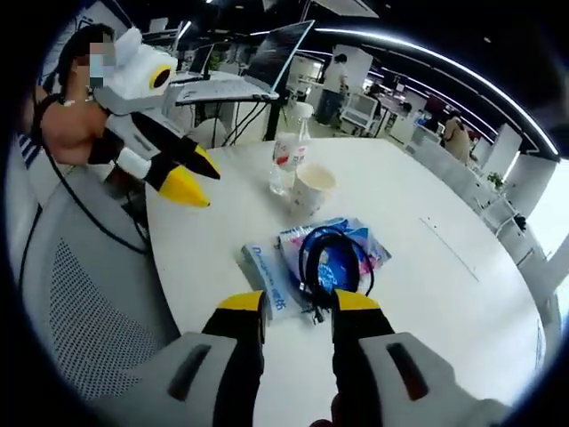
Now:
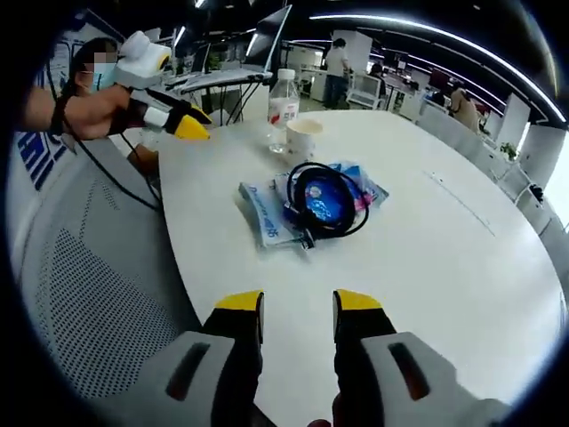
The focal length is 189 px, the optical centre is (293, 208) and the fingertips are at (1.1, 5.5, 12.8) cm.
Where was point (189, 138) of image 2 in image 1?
[180, 202]
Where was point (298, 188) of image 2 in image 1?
[310, 261]
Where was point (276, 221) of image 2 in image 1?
[282, 290]
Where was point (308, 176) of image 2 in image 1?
[320, 245]
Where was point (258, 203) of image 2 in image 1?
[264, 271]
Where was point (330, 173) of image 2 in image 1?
[341, 240]
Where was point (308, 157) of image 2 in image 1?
[315, 212]
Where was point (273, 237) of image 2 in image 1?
[281, 310]
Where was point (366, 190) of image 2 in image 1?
[371, 254]
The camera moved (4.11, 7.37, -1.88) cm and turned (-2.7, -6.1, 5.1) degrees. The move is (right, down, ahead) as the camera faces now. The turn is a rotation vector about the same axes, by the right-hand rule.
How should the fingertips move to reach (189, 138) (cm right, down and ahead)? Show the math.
In image 1: (180, 202)
Lens distortion: too large to triangulate
Depth by eye ≈ 20.5 cm
Right of the camera ≈ -13.5 cm
Down from the camera ≈ -9.1 cm
From the fingertips = (right, down, depth) − fingertips = (-13.5, -9.1, 20.5) − (1.1, 5.5, 12.8) = (-14.6, -14.6, 7.7) cm
Between the fingers? no
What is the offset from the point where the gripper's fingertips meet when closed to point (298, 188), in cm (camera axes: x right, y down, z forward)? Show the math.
In image 1: (310, 261)
Lens distortion: small
Corrected for the turn = (310, 261) rotated by (2.7, 6.1, -5.1) degrees = (335, 250)
Disparity in y = 250 − 188 = 62 px
Pixels from centre = 250 − 208 = 42 px
Depth = (focal length × move down − pixels from centre × move ahead) / disparity = (189 × 7.37 − 42 × (-1.88)) / 62 = (1392.93 − (-78.96)) / 62 = 1471.89 / 62 = 23.7 cm
Right of the camera = (x − centre x) × depth / focal length = (298 − 293) × 23.7 / 189 = 0.6 cm
Down from the camera = (y − centre y) × depth / focal length = (188 − 208) × 23.7 / 189 = -2.5 cm
From the fingertips = (right, down, depth) − fingertips = (0.6, -2.5, 23.7) − (1.1, 5.5, 12.8) = (-0.5, -8.0, 10.9) cm
Between the fingers? no
